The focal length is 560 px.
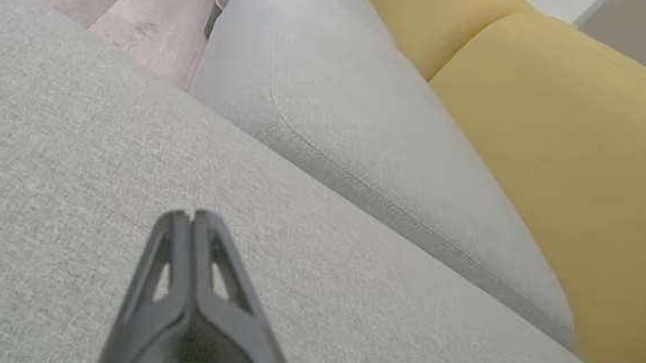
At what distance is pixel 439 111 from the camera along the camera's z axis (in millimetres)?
1244

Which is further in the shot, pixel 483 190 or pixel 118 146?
pixel 483 190

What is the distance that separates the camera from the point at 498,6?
1.729 metres

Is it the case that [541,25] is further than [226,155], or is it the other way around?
[541,25]

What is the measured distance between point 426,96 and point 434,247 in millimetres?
608

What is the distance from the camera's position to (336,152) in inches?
25.87

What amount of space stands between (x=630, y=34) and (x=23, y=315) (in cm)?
187.2

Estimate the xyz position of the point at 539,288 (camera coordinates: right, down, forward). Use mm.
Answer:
(274, 140, 807)

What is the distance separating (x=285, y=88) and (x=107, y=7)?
3.100 feet

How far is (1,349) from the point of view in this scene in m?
0.148

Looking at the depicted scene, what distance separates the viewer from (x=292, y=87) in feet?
2.356

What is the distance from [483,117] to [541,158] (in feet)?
0.871

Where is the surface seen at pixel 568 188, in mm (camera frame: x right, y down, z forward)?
(413, 13, 1079)

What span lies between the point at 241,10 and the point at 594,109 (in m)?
0.701

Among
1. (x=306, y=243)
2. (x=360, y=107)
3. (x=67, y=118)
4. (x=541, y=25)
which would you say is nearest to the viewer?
(x=67, y=118)

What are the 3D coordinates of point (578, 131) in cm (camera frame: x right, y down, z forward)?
(45.7, -9.1, 115.4)

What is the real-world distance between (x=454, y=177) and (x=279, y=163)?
46.6 centimetres

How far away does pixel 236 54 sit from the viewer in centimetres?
90.0

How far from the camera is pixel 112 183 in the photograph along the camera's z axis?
9.47 inches

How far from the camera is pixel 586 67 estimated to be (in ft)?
4.177

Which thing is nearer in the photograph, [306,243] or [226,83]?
[306,243]

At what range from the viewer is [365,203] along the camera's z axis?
67.5 centimetres

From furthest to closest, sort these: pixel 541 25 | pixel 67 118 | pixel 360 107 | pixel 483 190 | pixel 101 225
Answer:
pixel 541 25
pixel 483 190
pixel 360 107
pixel 67 118
pixel 101 225
